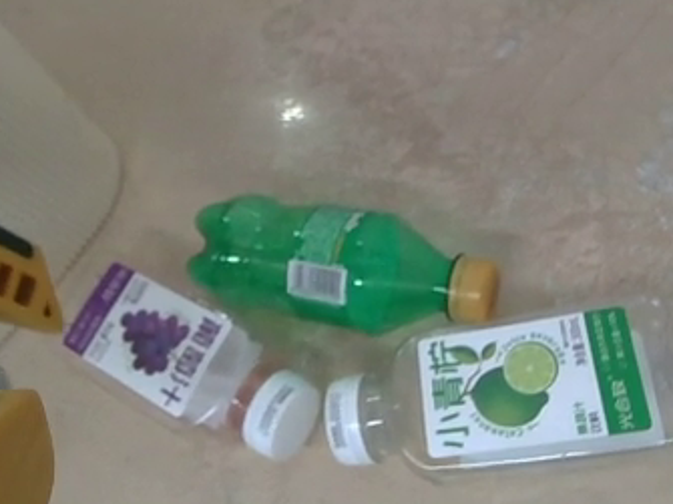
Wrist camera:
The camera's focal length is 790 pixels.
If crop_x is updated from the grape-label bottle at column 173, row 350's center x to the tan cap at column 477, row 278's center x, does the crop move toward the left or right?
right

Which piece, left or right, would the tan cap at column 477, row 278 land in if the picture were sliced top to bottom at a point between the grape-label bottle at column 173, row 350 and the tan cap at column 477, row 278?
right

